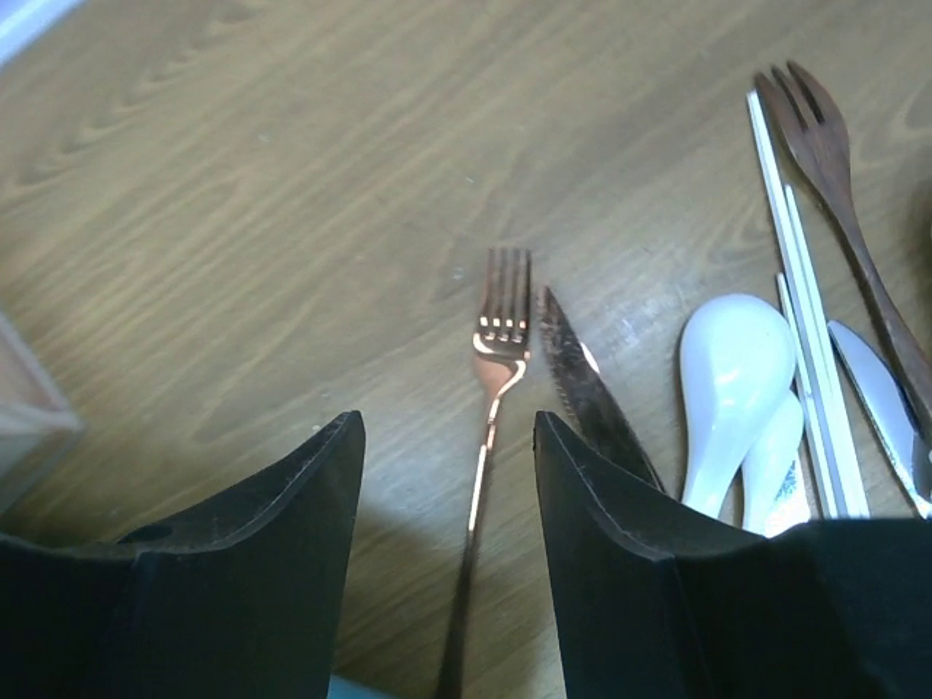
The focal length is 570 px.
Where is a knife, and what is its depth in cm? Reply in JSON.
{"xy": [586, 391], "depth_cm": 24.2}
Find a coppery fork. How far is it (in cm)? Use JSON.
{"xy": [498, 351], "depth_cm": 25.0}
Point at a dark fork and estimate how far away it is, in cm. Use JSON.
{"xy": [826, 153], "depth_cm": 23.5}
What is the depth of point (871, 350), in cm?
22.6
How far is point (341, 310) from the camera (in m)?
0.264
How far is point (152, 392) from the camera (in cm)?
27.6
